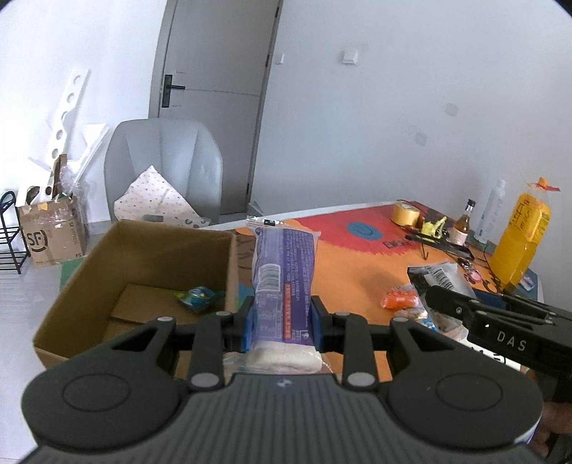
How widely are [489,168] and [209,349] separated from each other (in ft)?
3.594

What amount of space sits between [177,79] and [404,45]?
1379 mm

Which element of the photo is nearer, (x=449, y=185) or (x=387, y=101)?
(x=449, y=185)

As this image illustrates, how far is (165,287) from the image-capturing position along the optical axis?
1.078 ft

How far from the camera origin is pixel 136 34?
110.1cm

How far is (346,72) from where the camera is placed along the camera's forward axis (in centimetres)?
121.4

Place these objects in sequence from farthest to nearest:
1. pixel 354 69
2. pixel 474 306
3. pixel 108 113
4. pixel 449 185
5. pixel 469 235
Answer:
pixel 108 113 → pixel 354 69 → pixel 449 185 → pixel 469 235 → pixel 474 306

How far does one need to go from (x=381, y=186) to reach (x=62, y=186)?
1746 millimetres

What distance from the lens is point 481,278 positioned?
51.5cm

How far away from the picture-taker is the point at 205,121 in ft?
5.617

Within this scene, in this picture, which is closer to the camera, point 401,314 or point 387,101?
point 401,314

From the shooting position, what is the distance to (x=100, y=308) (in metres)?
0.240

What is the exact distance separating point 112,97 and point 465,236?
1915 mm

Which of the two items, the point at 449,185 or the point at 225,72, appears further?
the point at 225,72

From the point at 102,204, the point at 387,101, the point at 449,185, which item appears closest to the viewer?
the point at 449,185

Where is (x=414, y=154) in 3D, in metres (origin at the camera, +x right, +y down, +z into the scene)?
(0.570, -0.373, 1.028)

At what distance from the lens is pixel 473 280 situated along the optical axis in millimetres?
505

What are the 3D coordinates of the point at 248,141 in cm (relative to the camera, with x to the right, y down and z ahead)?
(-27.6, -77.0, 199.6)

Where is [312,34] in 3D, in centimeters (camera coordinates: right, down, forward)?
(18.1, -131.3, 133.2)

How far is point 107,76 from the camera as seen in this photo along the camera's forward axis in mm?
1144

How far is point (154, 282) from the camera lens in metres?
0.323

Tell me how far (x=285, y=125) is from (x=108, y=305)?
1704 mm

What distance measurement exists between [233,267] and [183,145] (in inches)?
34.27
